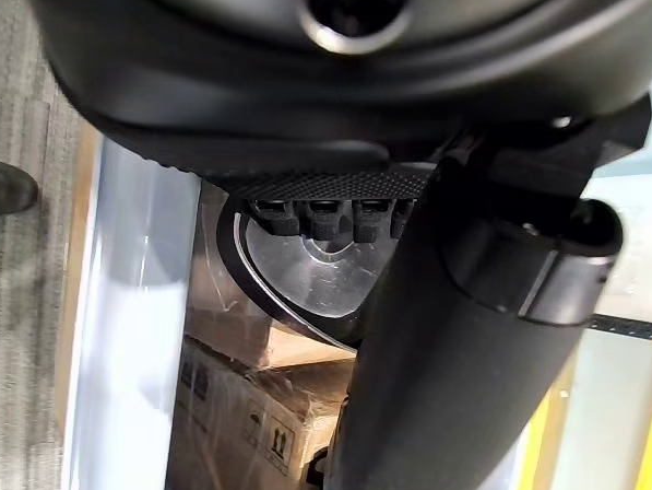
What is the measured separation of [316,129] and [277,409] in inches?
8.57

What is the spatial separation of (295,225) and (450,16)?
10.4 cm

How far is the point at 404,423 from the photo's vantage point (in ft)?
0.20

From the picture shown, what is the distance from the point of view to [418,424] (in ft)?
0.20

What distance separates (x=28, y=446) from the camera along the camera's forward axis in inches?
23.53

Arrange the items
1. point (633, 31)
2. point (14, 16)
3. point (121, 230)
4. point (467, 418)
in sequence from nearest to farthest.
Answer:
point (633, 31), point (467, 418), point (121, 230), point (14, 16)

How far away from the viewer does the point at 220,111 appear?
0.05 m

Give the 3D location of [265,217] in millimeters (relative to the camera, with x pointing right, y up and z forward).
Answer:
(-22, 10, 125)

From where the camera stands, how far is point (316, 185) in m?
0.09

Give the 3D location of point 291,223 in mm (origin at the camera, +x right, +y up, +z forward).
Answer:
(-14, 8, 134)

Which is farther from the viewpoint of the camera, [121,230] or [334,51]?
[121,230]

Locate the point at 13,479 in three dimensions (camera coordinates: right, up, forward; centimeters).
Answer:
(-55.5, -41.6, 57.9)

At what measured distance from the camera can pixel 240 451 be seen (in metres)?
0.25

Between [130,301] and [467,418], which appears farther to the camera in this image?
[130,301]

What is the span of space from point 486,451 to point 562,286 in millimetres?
38

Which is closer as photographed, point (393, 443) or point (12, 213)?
point (393, 443)

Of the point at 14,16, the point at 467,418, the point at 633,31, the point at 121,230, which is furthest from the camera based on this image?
the point at 14,16

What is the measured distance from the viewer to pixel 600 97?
4.2 cm

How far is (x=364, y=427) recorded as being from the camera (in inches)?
2.70

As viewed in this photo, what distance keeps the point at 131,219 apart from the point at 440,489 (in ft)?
0.42

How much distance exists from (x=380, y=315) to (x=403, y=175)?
35 mm

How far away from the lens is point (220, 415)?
0.883 feet
